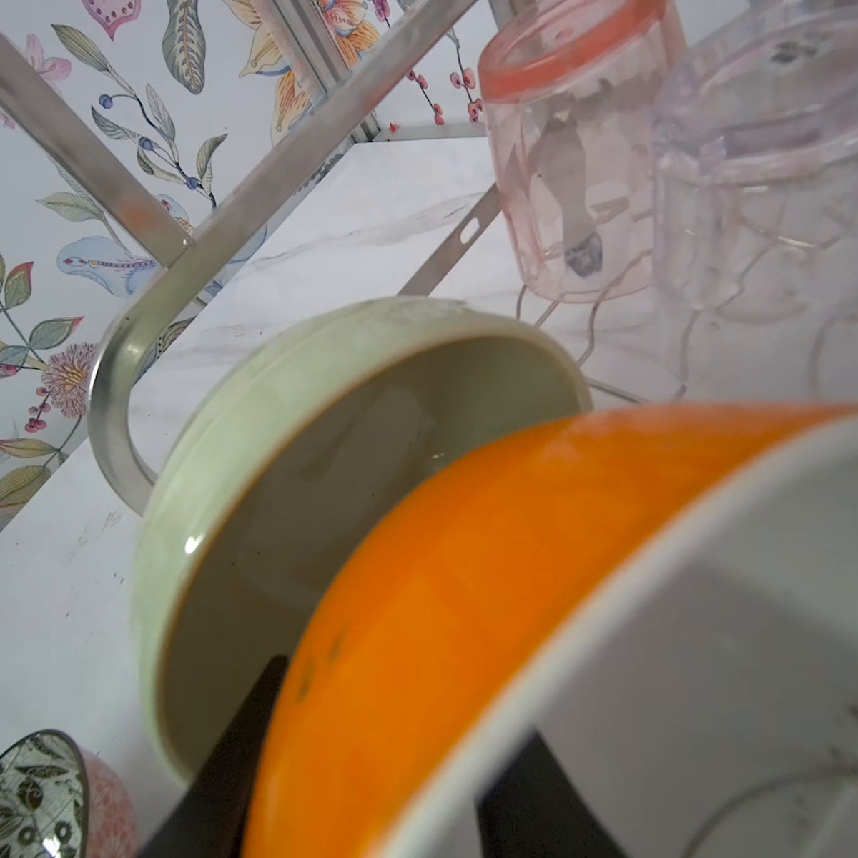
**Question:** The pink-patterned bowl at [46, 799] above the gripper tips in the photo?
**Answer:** no

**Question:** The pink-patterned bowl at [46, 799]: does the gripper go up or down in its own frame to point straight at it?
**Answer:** down

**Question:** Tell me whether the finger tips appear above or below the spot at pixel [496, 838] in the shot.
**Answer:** above

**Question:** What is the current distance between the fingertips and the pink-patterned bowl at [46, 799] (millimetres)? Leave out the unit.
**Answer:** 238

